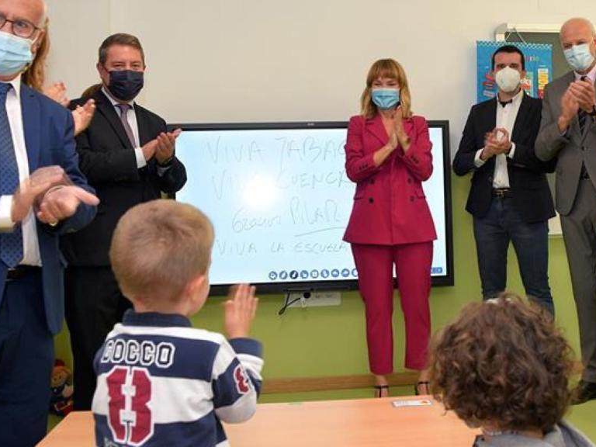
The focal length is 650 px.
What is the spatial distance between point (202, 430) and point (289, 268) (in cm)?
266

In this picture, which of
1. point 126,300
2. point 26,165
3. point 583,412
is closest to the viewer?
point 26,165

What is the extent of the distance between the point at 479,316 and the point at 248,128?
2886 mm

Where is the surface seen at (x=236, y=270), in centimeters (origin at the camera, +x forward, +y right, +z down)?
(383, -36, 27)

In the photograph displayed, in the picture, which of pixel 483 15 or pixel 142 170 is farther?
pixel 483 15

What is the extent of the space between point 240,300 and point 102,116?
177 cm

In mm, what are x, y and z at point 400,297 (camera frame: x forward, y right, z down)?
(3755, 589, 427)

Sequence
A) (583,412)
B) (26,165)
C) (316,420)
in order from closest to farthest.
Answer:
(316,420)
(26,165)
(583,412)

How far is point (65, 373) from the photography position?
3595mm

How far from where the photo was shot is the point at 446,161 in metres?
3.91

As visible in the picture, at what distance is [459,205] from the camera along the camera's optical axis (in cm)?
403

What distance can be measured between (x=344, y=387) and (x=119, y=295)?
178 centimetres

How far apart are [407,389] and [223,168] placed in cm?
173

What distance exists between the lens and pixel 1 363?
5.64 ft

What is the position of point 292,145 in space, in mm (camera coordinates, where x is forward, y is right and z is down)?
(3866, -34, -460)

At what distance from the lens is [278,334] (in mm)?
3935

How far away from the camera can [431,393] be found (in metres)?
1.22

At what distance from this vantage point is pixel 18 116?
1813 millimetres

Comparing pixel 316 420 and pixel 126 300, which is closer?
pixel 316 420

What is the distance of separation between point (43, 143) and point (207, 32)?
2.26 m

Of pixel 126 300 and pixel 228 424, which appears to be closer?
pixel 228 424

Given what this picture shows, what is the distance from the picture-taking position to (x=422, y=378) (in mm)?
3341

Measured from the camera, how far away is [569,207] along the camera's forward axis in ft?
11.0
